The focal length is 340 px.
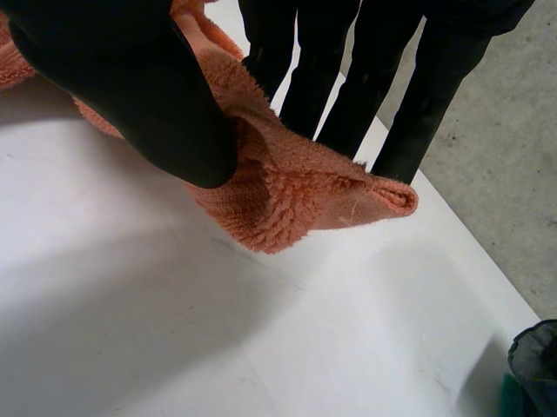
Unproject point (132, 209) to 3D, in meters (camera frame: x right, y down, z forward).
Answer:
(-0.084, 0.002, 0.202)

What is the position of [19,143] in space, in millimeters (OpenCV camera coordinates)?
(-139, -34, 184)

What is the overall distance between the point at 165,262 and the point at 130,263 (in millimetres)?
20

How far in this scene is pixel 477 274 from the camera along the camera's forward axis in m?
0.50

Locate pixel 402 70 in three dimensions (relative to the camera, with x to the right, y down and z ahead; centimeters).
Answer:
(23.3, -24.8, 62.6)

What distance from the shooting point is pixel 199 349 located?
0.590ft

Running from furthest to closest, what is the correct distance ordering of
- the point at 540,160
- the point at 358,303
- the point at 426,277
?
the point at 540,160
the point at 426,277
the point at 358,303

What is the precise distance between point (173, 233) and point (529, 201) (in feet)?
1.90

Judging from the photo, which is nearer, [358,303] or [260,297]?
[260,297]

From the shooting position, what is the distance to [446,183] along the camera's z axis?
0.62 m

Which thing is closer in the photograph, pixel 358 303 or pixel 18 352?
pixel 18 352

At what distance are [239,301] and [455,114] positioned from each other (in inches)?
21.54

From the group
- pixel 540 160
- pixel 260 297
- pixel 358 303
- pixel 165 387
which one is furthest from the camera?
pixel 540 160

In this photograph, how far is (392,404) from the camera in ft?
0.78

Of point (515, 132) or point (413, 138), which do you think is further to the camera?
point (515, 132)

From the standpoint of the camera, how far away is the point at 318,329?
23.8 cm

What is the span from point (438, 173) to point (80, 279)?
609mm

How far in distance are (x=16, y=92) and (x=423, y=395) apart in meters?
0.35

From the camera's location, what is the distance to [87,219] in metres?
0.18

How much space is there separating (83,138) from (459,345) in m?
0.38

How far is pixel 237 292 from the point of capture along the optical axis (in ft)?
0.70

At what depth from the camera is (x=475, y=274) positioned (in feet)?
1.61

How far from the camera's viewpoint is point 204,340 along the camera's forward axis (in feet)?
0.60
